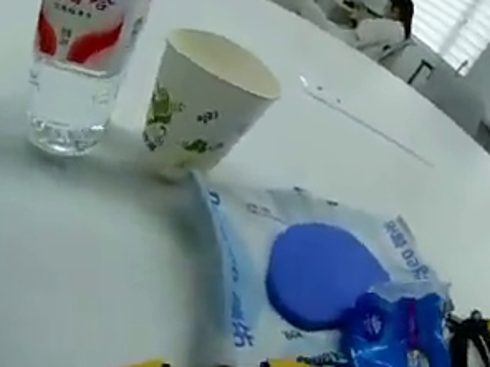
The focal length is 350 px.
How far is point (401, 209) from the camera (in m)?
0.355
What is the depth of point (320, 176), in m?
0.316
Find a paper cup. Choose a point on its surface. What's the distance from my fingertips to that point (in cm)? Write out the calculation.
Where the fingertips would meet: at (208, 343), depth ≈ 12.4 cm
Paper cup: at (212, 91), depth ≈ 16.9 cm
Forward = object depth − fingertip depth = 16.9 − 12.4 = 4.5 cm
Right of the fingertips ≈ 0.1 cm
Down from the fingertips ≈ -10.9 cm
Distance = √(forward² + right² + down²) = √(4.5² + 0.1² + (-10.9)²) = 11.8 cm
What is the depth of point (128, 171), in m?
0.215
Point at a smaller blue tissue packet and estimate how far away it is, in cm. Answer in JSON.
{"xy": [393, 344], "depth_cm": 18.6}
